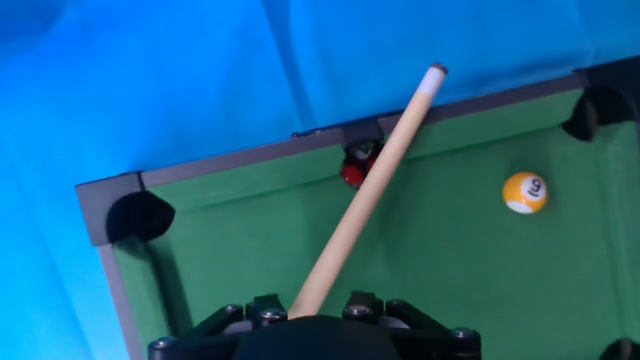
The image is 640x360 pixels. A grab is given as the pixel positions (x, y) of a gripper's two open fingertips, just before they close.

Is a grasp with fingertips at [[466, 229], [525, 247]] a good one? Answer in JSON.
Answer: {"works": false, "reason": "misses"}

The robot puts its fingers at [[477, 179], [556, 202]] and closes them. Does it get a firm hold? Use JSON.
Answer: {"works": true}

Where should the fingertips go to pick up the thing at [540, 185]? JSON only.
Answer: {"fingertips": [[485, 182], [549, 198]]}

